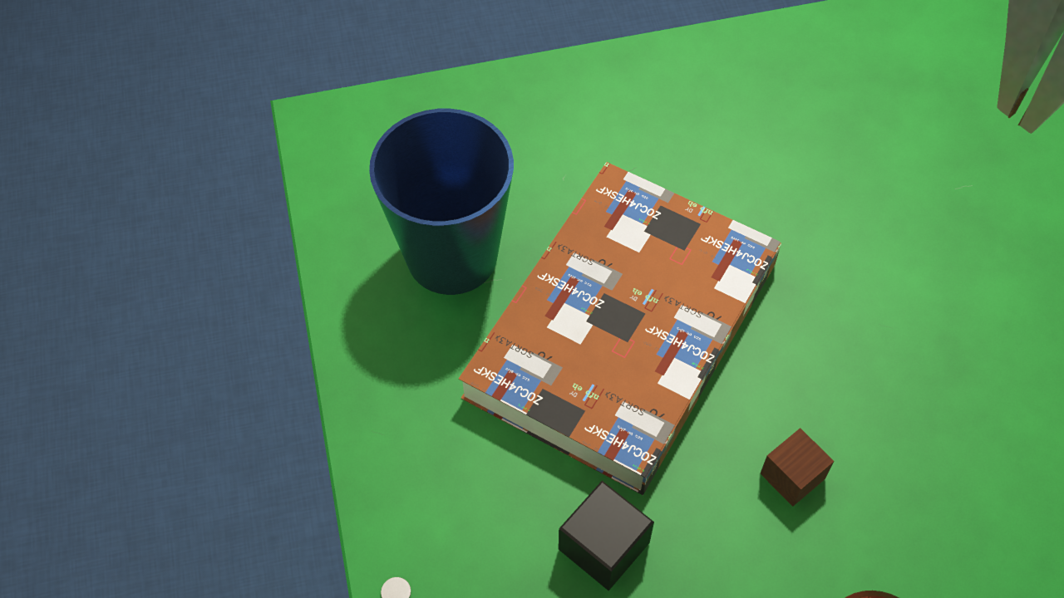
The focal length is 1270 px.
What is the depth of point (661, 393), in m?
0.796
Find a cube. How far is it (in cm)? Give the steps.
Pixel: (796, 467)
Edges: (774, 488), (817, 445)
Apparent size = √((817 − 774)² + (488 − 445)²) = 61 px
Actual size ≈ 3.8 cm
Depth = focal length × actual size / apparent size = 1270 × 3.8 / 61 = 79.1 cm
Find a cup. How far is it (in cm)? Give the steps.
Pixel: (445, 186)
Edges: (417, 113), (489, 276)
Apparent size = √((489 − 417)² + (276 − 113)²) = 178 px
Actual size ≈ 12.2 cm
Depth = focal length × actual size / apparent size = 1270 × 12.2 / 178 = 87.0 cm
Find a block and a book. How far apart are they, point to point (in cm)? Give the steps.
Block: pixel (605, 535), depth ≈ 73.9 cm
Book: pixel (620, 325), depth ≈ 82.1 cm
Offset across the image ≈ 12.1 cm
Depth offset = 82.1 − 73.9 = 8.2 cm
Total distance = √(offset across the image² + depth offset²) = √(12.1² + 8.2²) = 14.6 cm
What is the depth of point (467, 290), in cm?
86.6
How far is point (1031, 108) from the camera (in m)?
0.552
